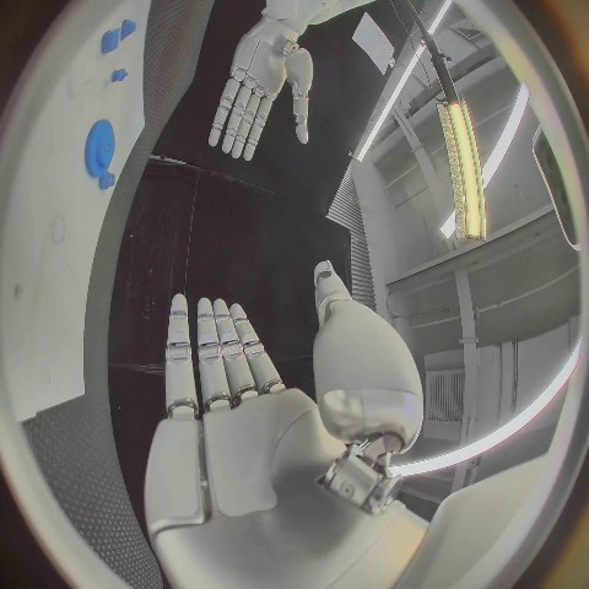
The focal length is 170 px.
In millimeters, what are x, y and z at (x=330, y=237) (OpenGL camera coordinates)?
(328, 359, -1251)

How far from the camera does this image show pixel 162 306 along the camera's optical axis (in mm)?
630

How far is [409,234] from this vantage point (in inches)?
80.46

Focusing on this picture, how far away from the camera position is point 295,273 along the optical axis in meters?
1.028

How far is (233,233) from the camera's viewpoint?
0.832 metres

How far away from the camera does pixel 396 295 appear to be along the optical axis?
205.4 centimetres

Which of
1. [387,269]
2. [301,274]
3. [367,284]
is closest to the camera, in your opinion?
[301,274]

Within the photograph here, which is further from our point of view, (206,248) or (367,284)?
(367,284)

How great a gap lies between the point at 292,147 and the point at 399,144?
2659 mm

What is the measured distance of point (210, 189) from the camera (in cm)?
75.9

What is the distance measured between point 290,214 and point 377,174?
8.192 feet

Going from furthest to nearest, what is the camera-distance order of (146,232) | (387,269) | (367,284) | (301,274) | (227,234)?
1. (387,269)
2. (367,284)
3. (301,274)
4. (227,234)
5. (146,232)

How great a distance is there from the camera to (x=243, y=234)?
33.98 inches

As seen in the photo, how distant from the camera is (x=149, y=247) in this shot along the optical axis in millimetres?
574

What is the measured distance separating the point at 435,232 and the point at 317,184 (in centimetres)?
190.3

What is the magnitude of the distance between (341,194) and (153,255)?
67.21 inches

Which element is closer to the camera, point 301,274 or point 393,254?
point 301,274

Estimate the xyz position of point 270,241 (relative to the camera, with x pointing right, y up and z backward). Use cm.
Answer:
(-10.9, 25.1, -95.0)

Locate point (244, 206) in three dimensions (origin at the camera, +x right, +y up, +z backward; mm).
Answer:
(-254, 401, -876)

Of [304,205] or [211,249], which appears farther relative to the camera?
[304,205]

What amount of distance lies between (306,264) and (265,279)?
31.0cm

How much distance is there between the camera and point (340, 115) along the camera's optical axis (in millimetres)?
743

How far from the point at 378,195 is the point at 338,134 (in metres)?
1.919
